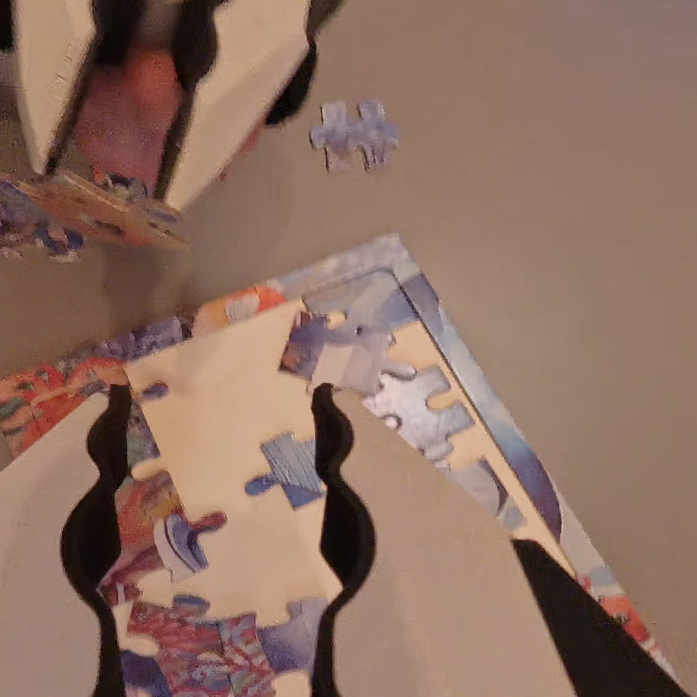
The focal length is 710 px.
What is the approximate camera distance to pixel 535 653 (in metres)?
0.08

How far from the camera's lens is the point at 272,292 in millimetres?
356

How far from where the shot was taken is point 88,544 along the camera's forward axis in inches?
3.58

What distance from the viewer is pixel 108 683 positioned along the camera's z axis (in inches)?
2.65

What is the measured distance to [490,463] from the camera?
330mm

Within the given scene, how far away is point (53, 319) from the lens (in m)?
0.33

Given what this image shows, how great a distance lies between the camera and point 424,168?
16.08 inches
